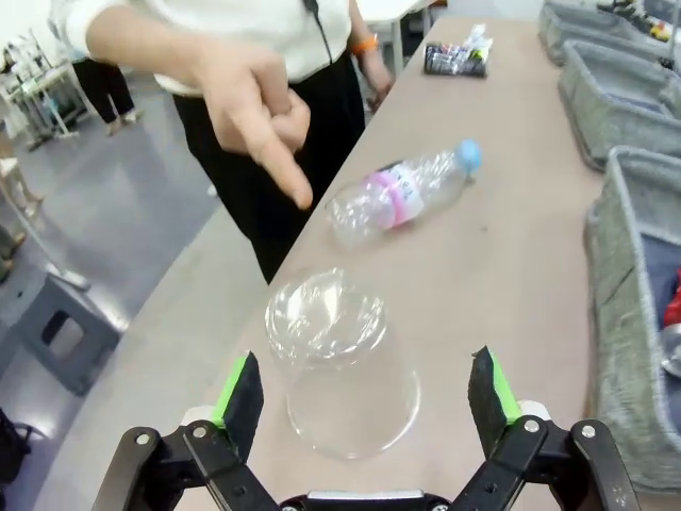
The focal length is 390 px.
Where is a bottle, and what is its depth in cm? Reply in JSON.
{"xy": [410, 186], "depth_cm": 33.2}
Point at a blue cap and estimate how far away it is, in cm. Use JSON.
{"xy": [469, 154], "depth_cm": 36.7}
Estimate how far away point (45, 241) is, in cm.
211.2
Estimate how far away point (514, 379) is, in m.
0.24
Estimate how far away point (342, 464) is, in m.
0.22
